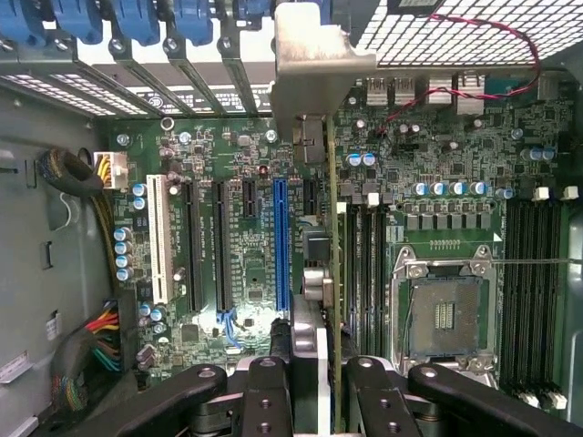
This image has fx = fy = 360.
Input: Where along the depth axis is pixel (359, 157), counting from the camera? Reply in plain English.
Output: Close to 23.8 cm.
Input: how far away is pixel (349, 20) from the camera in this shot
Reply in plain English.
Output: 13.5 cm or so.
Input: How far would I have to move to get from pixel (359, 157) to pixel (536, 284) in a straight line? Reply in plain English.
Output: Estimated: 15.7 cm.
